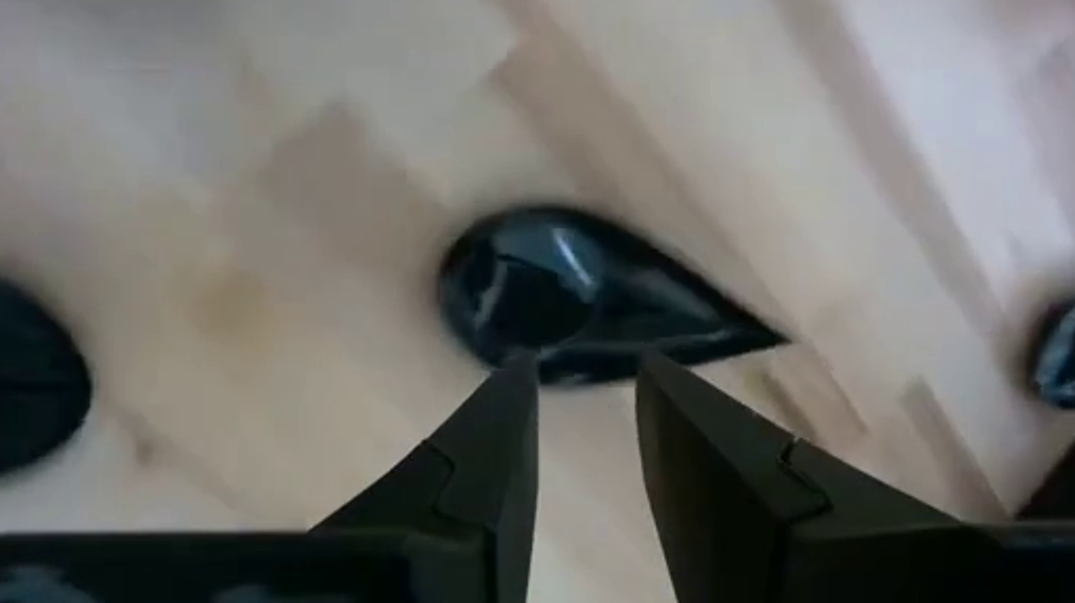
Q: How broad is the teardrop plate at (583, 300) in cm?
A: 4.4
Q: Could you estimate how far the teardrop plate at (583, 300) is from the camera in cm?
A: 18.3
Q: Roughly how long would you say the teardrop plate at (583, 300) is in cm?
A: 8.4
